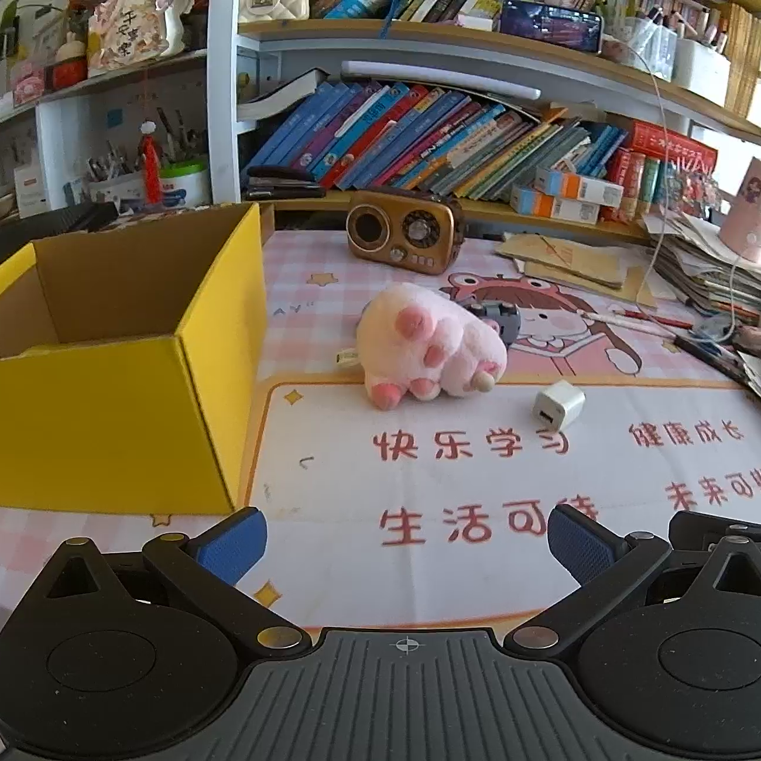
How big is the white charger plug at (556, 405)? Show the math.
Actual size ~ 3.5 cm
Opposite edges: (543, 421), (574, 385)
Apparent size = sqrt((574 - 543)**2 + (421 - 385)**2) = 48 px
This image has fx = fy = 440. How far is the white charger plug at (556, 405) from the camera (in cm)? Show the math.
Depth = focal length * actual size / apparent size = 440 * 3.5 / 48 = 32.1 cm
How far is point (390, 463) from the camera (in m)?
0.273
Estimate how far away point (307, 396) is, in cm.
31.6
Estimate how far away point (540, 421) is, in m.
0.315
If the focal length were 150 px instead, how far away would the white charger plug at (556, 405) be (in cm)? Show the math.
Depth = focal length * actual size / apparent size = 150 * 3.5 / 48 = 10.9 cm
